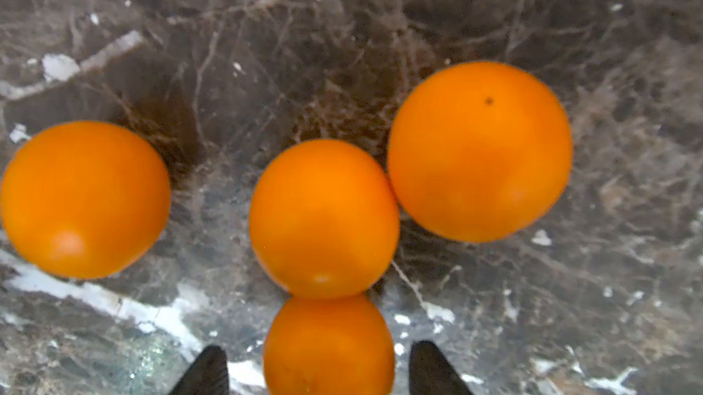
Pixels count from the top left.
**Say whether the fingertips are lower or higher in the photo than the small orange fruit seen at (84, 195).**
Lower.

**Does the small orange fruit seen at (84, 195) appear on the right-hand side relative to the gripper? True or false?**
False.

